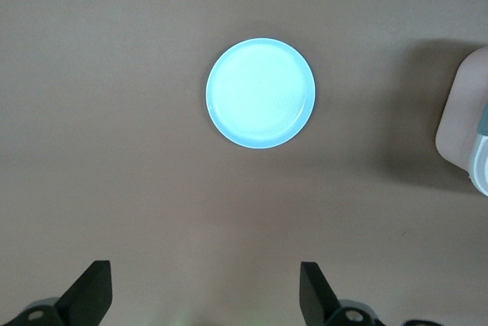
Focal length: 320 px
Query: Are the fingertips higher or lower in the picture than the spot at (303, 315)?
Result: higher
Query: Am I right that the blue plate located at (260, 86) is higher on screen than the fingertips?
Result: yes
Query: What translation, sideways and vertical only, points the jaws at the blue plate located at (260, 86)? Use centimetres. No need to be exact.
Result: 7 centimetres to the right and 15 centimetres up
